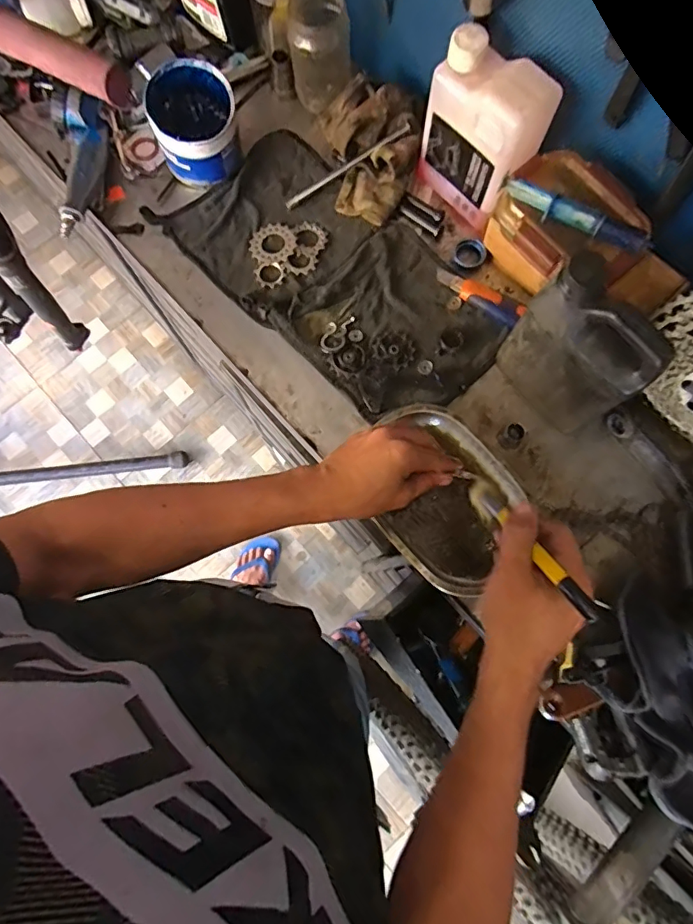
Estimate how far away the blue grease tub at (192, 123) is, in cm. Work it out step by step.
Edges: (192, 58), (192, 187)
Physical size ≈ 15.9 cm
Apparent size = 187 - 58 = 129 px
Focal length ≈ 500 px
Distance = focal length * physical size / apparent size = 500 * 15.9 / 129 = 61.6 cm
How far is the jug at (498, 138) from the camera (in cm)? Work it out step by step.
Edges: (528, 58), (435, 191)
Physical size ≈ 18.3 cm
Apparent size = sqrt((528 - 435)^2 + (191 - 58)^2) = 162 px
Distance = focal length * physical size / apparent size = 500 * 18.3 / 162 = 56.5 cm
